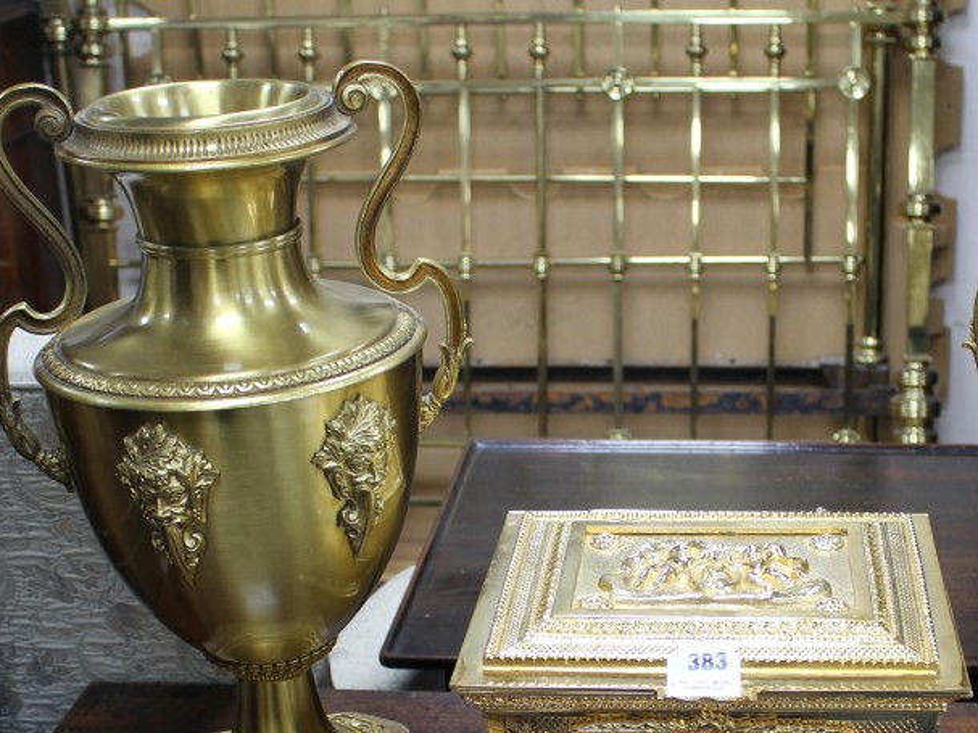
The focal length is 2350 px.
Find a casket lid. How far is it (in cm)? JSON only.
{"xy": [712, 596], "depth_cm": 135.1}
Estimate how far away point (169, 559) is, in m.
1.324
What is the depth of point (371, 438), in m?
1.326
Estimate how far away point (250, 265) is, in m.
1.315
